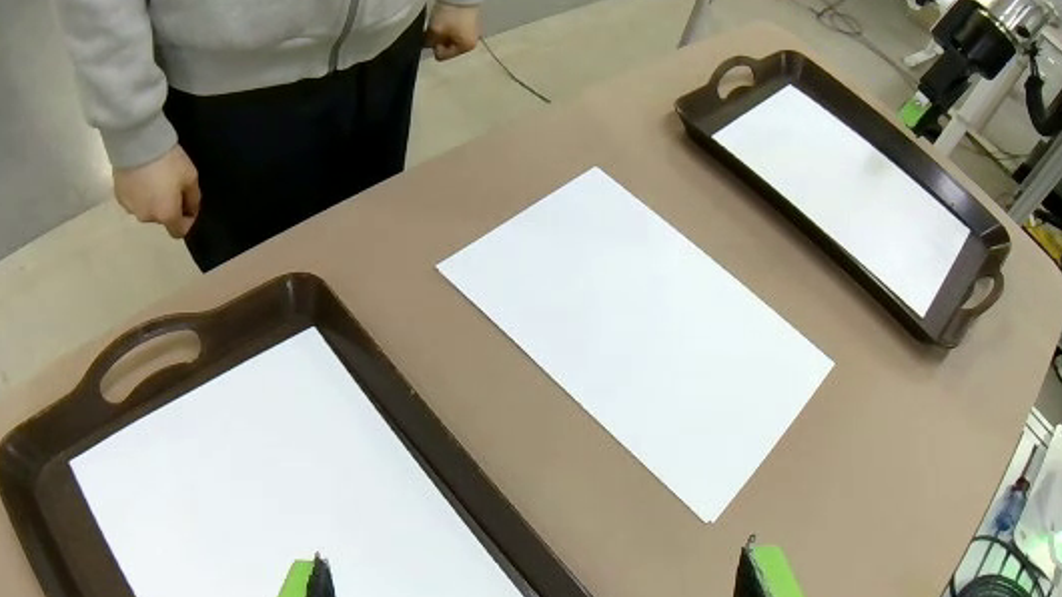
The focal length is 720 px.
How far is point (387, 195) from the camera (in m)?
0.624
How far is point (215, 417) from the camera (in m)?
0.480
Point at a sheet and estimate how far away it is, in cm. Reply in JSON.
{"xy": [664, 347], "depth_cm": 58.9}
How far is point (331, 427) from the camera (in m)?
0.494
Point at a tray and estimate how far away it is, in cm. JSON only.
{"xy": [970, 289], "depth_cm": 70.1}
